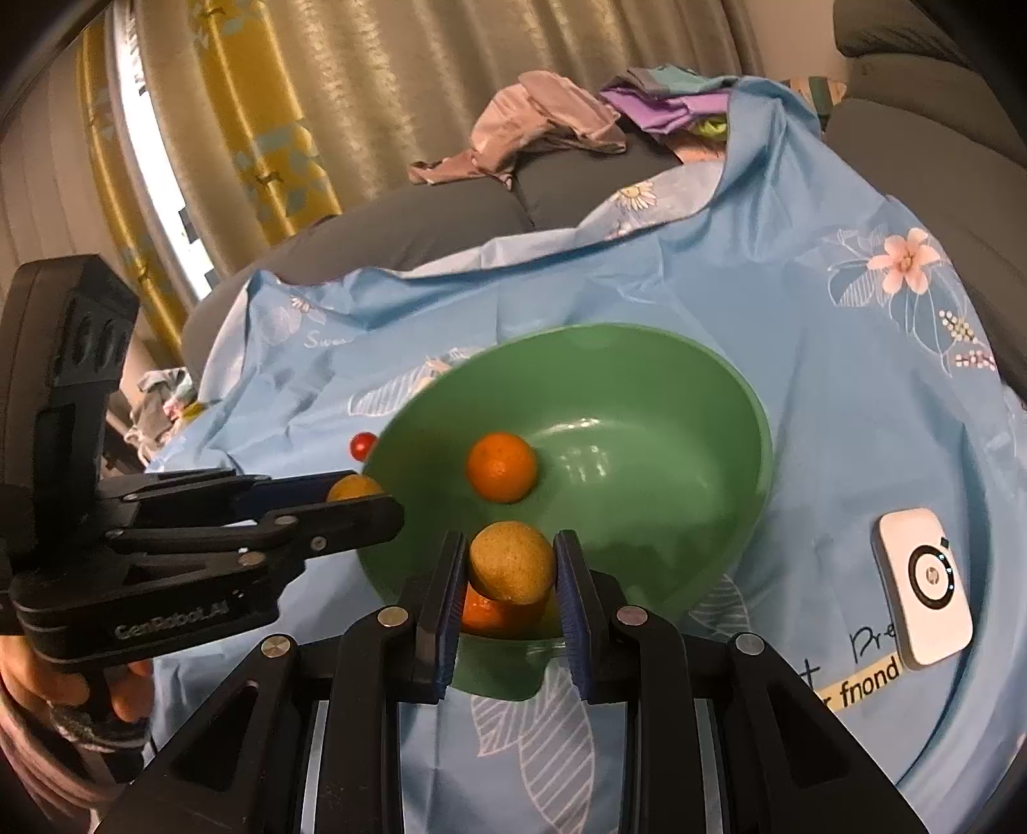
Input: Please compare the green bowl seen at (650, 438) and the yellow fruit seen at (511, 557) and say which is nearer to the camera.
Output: the yellow fruit
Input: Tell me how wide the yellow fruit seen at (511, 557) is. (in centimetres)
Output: ~2.4 cm
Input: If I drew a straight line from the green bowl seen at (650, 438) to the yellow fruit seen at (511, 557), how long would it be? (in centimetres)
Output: ~17.0 cm
